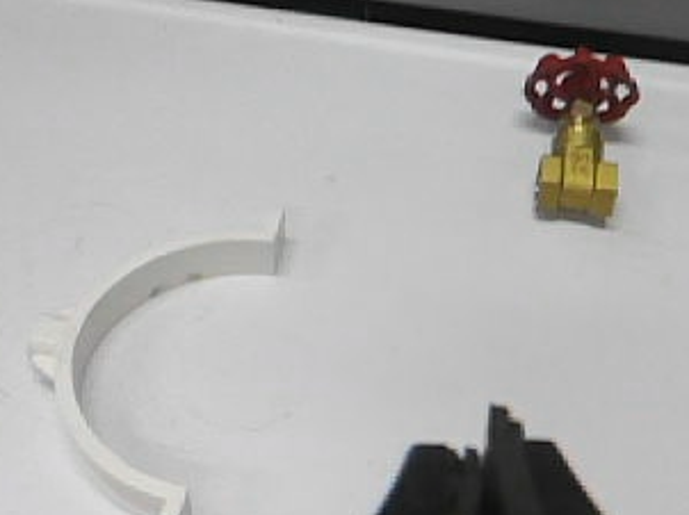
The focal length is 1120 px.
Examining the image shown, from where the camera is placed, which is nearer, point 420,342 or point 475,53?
point 420,342

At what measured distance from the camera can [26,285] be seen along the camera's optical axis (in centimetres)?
44.7

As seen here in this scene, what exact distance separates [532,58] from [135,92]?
192mm

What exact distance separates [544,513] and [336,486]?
294 millimetres

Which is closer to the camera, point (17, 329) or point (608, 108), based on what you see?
point (17, 329)

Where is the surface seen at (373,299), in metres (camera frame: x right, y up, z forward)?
(0.011, -0.017, 0.448)

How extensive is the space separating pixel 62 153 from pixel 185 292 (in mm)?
93

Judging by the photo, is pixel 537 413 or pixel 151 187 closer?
pixel 537 413

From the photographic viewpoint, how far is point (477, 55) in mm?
554

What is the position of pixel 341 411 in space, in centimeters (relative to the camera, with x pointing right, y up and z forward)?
(-0.1, -5.6, 41.2)

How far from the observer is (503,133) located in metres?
0.515

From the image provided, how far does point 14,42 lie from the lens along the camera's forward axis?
1.786 feet

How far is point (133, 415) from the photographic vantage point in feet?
1.344

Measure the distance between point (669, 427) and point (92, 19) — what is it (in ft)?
1.102

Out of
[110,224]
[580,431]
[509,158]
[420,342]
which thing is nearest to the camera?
[580,431]

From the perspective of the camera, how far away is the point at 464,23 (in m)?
0.570

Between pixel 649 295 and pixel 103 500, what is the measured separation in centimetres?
22.5

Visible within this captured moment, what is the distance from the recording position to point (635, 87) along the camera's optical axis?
1.612 ft

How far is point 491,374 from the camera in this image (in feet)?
1.390

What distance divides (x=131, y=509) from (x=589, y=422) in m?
0.164

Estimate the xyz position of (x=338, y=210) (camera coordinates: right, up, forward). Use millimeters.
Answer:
(-2, 20, 479)

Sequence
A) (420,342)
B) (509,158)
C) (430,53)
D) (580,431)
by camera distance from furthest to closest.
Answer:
(430,53)
(509,158)
(420,342)
(580,431)

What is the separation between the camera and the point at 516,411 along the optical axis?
41.3 cm
